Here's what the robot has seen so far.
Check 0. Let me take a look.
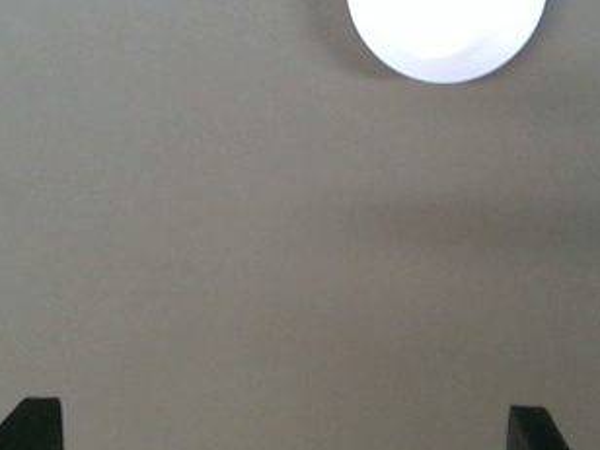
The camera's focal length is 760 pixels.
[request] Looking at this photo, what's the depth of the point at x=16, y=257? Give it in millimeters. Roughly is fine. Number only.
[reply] 550
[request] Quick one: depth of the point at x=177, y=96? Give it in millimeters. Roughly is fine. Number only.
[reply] 508
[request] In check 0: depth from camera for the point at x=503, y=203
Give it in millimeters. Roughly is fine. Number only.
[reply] 520
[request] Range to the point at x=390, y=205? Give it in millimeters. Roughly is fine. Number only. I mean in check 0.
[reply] 525
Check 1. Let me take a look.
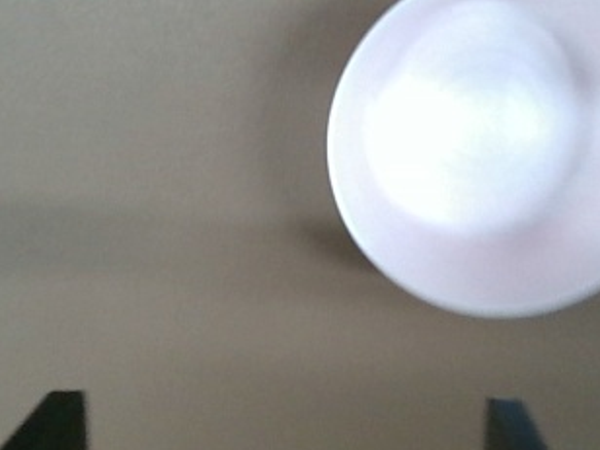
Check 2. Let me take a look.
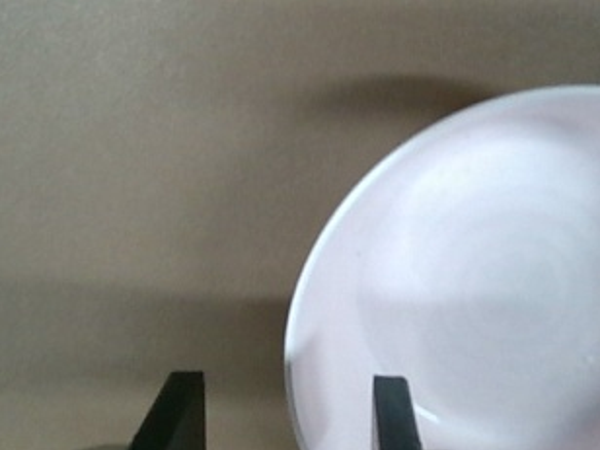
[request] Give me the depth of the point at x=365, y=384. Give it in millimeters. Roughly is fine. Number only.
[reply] 209
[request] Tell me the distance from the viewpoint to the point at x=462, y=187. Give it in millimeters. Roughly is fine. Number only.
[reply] 201
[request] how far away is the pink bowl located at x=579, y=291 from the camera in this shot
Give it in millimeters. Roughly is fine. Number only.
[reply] 209
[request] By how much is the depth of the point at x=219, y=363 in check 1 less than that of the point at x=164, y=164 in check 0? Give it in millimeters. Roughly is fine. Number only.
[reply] 192
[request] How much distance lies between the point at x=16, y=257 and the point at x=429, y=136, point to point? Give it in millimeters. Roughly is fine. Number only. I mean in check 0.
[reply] 304
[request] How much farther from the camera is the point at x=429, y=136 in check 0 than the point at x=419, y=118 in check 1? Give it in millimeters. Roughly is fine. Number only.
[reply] 215
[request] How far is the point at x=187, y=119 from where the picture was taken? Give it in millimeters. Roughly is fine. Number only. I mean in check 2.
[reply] 199
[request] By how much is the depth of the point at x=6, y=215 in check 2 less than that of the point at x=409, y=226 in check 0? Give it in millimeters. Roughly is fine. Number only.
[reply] 321
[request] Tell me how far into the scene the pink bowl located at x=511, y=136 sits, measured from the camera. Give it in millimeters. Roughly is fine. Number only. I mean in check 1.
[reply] 296
